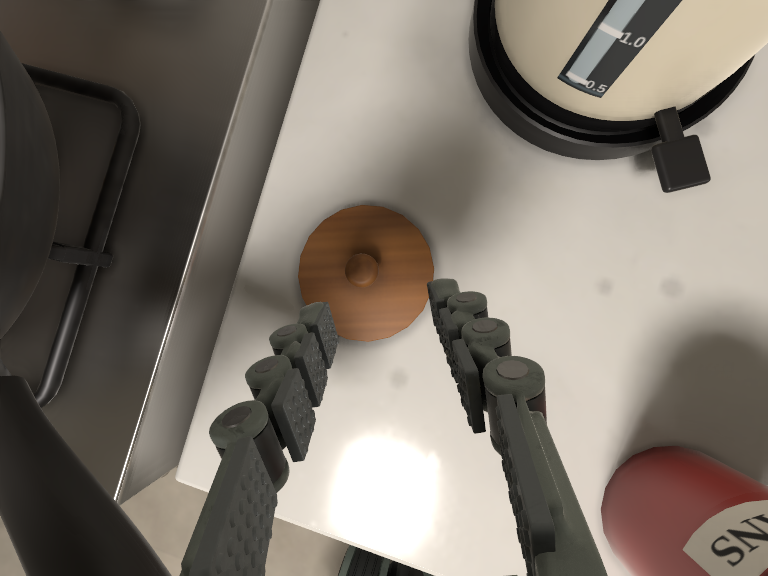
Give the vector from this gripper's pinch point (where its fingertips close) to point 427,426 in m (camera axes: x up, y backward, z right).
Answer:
(-0.080, -0.100, 0.032)

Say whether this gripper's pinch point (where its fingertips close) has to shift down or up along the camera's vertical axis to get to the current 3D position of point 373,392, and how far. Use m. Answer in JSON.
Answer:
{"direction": "down", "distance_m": 0.057}

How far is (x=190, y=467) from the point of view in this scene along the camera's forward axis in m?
0.262

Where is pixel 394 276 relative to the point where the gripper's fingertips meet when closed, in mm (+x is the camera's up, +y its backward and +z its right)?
(26, -94, 8)

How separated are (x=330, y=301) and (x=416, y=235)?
7.5 cm

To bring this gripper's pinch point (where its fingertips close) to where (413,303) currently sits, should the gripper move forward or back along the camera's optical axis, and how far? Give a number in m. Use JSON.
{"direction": "forward", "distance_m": 0.092}

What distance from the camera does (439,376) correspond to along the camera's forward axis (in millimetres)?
250

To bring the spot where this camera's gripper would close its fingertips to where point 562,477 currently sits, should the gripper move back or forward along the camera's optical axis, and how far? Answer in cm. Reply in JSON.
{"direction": "back", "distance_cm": 8.1}

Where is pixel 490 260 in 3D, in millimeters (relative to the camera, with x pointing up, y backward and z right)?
(20, -250, 76)

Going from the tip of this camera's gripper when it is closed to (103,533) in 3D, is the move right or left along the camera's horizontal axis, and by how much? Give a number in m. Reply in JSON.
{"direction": "left", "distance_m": 0.089}

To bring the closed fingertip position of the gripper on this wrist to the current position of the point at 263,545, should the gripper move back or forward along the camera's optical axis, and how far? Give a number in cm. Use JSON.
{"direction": "back", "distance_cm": 7.0}

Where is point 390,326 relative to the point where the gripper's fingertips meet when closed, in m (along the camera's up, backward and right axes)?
(-0.008, -0.092, 0.006)

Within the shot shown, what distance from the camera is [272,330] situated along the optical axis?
0.261 m

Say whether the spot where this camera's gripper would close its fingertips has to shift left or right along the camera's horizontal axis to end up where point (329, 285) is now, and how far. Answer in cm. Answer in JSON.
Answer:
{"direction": "left", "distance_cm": 3.7}

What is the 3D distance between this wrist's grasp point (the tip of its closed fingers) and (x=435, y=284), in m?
0.031

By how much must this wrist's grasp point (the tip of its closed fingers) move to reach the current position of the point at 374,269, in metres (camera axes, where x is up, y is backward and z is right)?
(0.030, -0.075, -0.005)

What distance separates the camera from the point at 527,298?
247mm

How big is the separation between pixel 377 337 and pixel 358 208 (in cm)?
9.1

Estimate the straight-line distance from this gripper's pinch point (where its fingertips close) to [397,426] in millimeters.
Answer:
130

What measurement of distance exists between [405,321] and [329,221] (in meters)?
0.088
